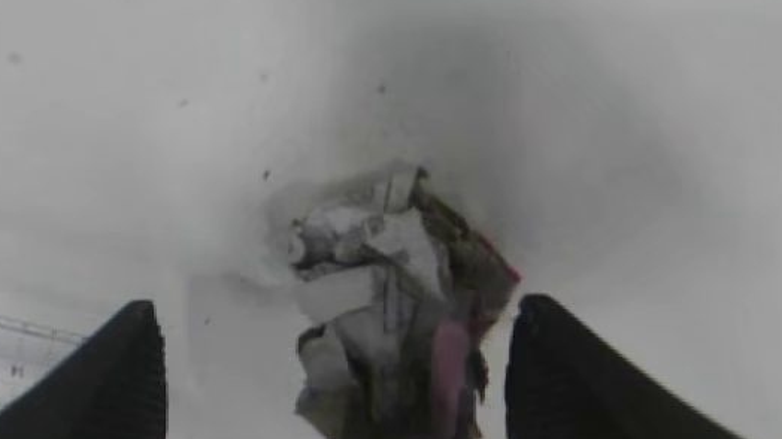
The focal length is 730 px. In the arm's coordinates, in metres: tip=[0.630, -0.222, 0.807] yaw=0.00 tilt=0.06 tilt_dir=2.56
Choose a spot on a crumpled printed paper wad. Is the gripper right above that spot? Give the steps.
Crumpled printed paper wad: at (388, 336)
Spot straight below the gripper: (331, 319)
Offset right in the picture ≈ 0.009 m
Offset up in the picture ≈ 0.008 m (as if seen from straight overhead; perspective puts the point's pixel below the landing spot)
Picture right, in the arm's axes = (cos(yaw), sin(yaw)) = (cos(0.00), sin(0.00)) = (1.000, 0.000)
Picture up, in the arm's axes = (-sin(yaw), cos(yaw)) = (0.000, 1.000)
Move = offset right × picture right + offset up × picture up = 0.009 × (1.000, 0.000) + 0.008 × (0.000, 1.000) = (0.009, 0.008) m
Goal = tip + move = (0.630, -0.222) + (0.009, 0.008) = (0.639, -0.214) m
Length of the move = √(0.009² + 0.008²) = 0.012 m
Lined up (within 0.02 m)? 0.012 < 0.02, so yes
